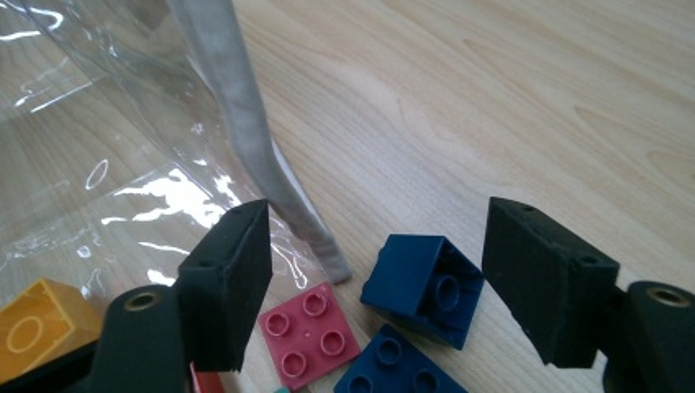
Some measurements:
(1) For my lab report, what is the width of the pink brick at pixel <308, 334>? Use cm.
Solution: roughly 3.1 centimetres
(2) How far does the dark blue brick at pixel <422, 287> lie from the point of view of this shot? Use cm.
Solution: roughly 12.1 centimetres
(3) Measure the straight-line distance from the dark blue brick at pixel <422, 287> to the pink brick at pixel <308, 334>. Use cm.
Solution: roughly 4.9 centimetres
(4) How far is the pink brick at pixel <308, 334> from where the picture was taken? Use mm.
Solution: roughly 137 millimetres
